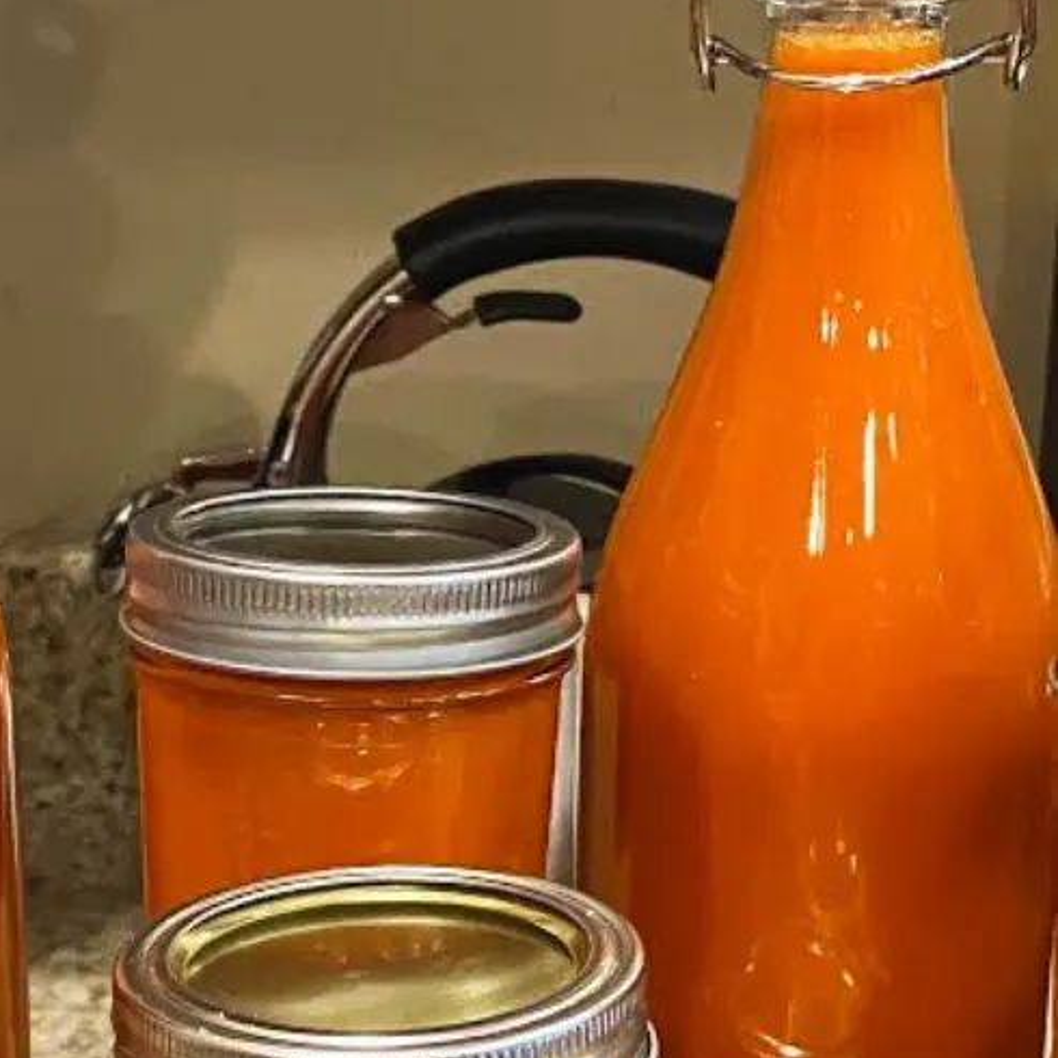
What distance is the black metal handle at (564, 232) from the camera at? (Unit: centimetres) The camera is 86.7 centimetres from the black metal handle at (564, 232).
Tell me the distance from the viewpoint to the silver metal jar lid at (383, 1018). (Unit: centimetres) About 54.3 centimetres from the camera.
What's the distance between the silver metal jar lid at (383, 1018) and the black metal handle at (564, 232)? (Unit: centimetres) Looks like 36.7 centimetres.
